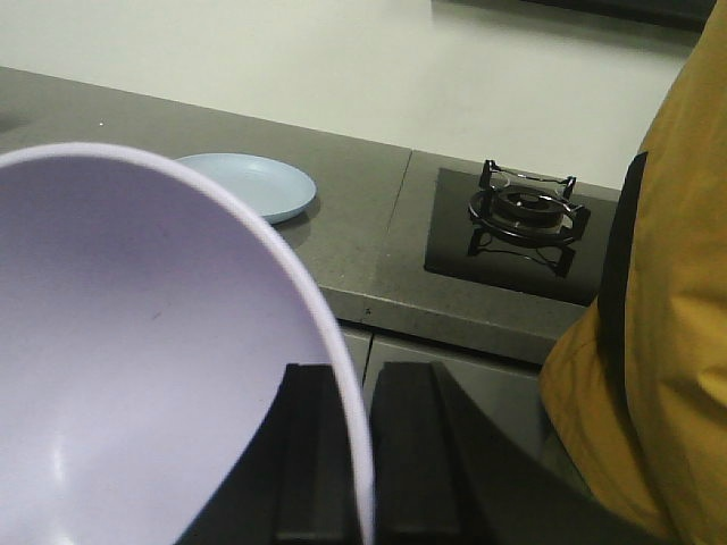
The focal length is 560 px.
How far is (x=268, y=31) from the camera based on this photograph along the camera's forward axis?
1.140 meters

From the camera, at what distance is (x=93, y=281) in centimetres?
15.8

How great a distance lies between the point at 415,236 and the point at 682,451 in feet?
1.830

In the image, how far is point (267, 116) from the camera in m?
1.217

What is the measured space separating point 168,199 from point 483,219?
2.596ft

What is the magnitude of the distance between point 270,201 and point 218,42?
20.10 inches

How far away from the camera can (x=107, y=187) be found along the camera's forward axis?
0.130 metres

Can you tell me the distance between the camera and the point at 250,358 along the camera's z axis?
0.155 meters

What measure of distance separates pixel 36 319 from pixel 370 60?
106.0cm

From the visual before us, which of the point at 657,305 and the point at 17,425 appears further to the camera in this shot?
the point at 657,305

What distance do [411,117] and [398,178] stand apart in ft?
0.689

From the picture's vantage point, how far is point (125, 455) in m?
0.167

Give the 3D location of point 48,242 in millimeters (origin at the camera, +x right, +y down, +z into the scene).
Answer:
(-81, -3, 146)

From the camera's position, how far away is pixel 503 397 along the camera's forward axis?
70.8 cm

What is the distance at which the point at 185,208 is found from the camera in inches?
5.09

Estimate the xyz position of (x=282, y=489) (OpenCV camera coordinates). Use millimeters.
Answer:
(-11, 33, 79)

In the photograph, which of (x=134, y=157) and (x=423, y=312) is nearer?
(x=134, y=157)

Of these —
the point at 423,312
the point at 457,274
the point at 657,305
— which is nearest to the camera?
the point at 657,305

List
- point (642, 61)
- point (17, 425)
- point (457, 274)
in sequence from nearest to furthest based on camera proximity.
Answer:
point (17, 425), point (457, 274), point (642, 61)

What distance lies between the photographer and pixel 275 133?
114.9 cm

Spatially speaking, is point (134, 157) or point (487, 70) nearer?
point (134, 157)

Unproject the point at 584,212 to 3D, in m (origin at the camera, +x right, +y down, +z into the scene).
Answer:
(0.329, -0.061, 0.844)

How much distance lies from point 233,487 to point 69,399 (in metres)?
0.112
